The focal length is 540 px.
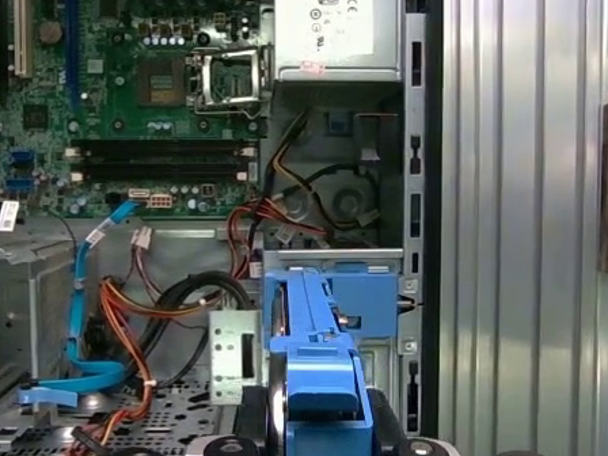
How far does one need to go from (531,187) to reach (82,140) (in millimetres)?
411

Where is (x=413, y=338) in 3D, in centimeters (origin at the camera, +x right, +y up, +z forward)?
(6.7, -6.8, 34.0)

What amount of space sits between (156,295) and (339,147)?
0.696ft

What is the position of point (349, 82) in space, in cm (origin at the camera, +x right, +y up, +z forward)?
(2.8, 9.2, 33.5)

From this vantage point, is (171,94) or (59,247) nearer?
(59,247)

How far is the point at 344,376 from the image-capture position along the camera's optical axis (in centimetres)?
13.5

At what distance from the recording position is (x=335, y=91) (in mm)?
368

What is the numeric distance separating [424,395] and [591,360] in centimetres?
27.8

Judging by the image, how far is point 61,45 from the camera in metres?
0.45

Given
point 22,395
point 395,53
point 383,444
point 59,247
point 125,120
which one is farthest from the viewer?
point 125,120

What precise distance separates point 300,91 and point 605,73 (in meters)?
0.33

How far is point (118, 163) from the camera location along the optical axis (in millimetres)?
457

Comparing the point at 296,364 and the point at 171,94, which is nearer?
the point at 296,364

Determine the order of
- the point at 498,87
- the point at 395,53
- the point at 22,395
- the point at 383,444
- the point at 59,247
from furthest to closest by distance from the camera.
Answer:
1. the point at 498,87
2. the point at 59,247
3. the point at 395,53
4. the point at 22,395
5. the point at 383,444

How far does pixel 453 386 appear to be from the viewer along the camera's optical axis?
527 millimetres

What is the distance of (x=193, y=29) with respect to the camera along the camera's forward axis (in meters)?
0.46

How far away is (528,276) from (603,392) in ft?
0.46

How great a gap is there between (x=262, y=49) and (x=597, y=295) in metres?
0.39

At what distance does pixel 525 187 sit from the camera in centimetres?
51.2

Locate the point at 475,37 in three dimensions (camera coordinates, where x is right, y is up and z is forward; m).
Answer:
(0.159, 0.177, 0.496)

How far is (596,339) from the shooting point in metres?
0.53

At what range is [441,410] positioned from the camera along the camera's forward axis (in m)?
0.53

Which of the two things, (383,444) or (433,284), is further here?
(433,284)
